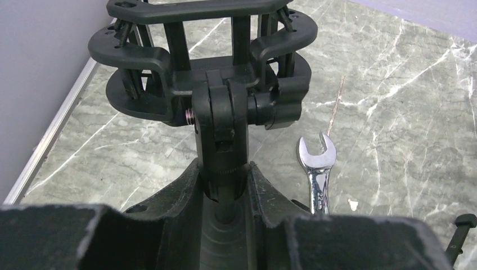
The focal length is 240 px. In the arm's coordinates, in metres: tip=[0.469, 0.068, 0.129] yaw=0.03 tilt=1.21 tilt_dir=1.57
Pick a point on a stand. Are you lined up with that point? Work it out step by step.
Stand: at (219, 129)
Spot straight below the gripper: (227, 165)
Gap right in the image ≈ -0.007 m
Gap up in the image ≈ 0.002 m
Image right, in the arm's axes = (cos(yaw), sin(yaw)) = (cos(0.03), sin(0.03)) = (1.000, 0.030)
Image up, in the arm's axes = (-sin(yaw), cos(yaw)) = (-0.030, 1.000)
Move = gap right × image right + gap up × image up = -0.007 × (1.000, 0.030) + 0.002 × (-0.030, 1.000) = (-0.007, 0.002) m
Target = tip + move = (0.469, 0.068) + (-0.007, 0.002) = (0.462, 0.070) m
Distance to move = √((-0.007)² + 0.002²) = 0.007 m
Lined up (within 0.02 m)? 0.007 < 0.02, so yes
